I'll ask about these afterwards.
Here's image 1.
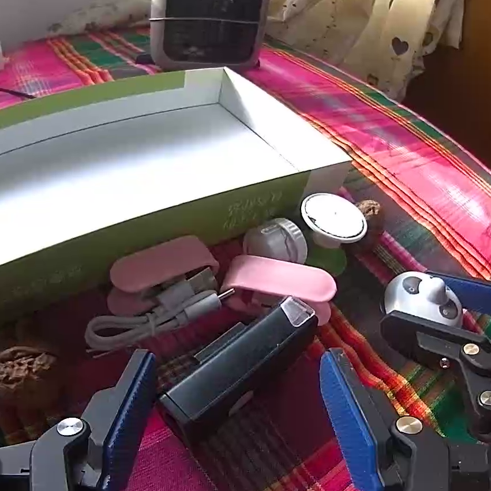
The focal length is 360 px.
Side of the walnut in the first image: left.
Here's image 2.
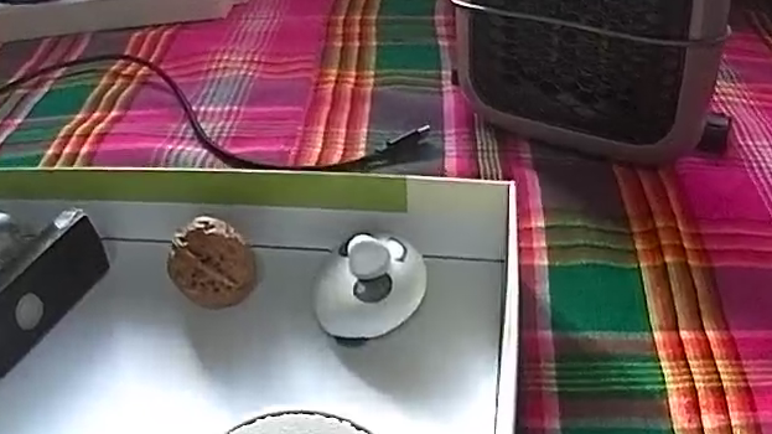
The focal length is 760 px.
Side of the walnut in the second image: left.
